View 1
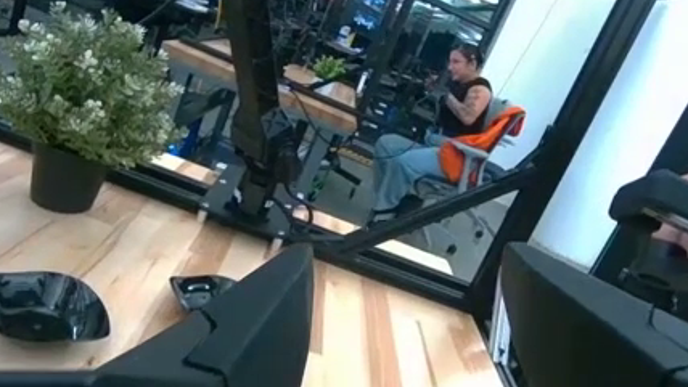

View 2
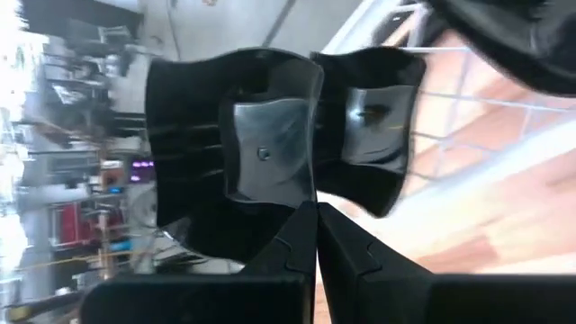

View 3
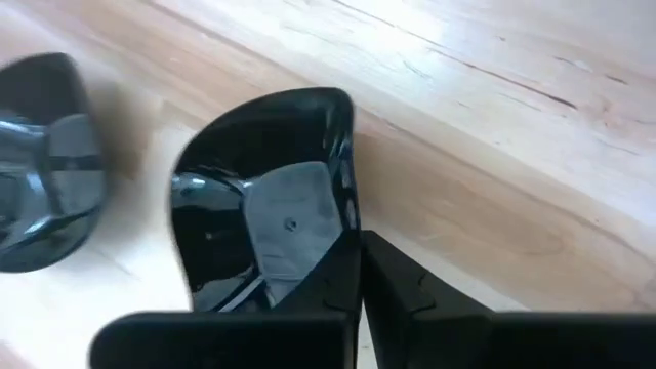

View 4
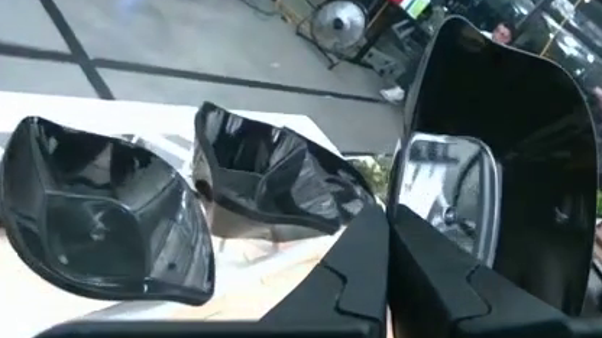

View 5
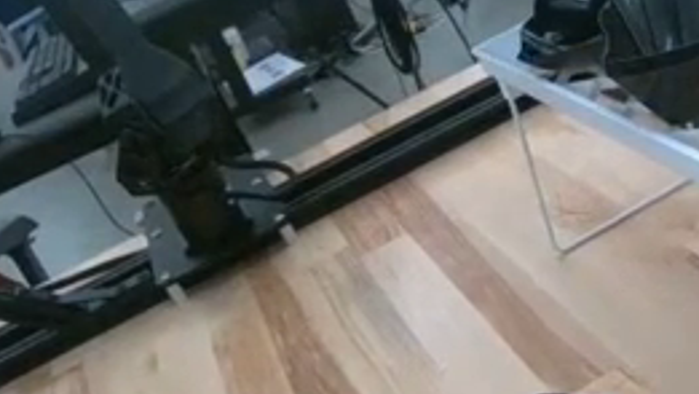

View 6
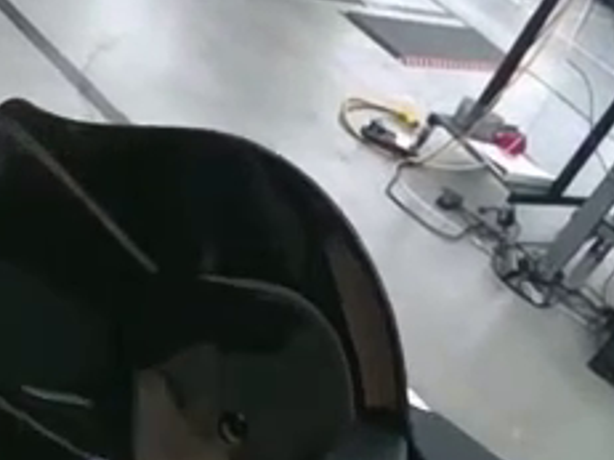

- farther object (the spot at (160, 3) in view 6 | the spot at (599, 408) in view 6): spot at (160, 3) in view 6
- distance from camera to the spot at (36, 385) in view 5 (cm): 70.0
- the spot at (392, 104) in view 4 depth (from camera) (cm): 459.8
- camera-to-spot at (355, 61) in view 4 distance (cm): 475.2
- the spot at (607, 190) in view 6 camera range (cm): 309.0
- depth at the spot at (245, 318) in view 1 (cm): 7.2
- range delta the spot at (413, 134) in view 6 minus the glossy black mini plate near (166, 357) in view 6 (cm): 357.4
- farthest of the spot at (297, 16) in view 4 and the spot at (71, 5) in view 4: spot at (297, 16) in view 4
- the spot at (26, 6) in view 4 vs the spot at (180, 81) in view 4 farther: spot at (180, 81) in view 4
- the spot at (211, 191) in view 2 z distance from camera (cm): 13.9
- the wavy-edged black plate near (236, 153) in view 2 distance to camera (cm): 13.6
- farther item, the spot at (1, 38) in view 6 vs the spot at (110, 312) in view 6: spot at (1, 38) in view 6
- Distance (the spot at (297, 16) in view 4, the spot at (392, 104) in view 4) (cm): 126.0
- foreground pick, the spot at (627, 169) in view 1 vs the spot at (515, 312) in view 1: spot at (515, 312) in view 1
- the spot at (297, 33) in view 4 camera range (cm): 420.0
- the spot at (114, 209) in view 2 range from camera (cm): 379.1
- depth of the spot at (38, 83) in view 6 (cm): 282.9
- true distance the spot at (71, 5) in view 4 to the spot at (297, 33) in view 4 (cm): 215.9
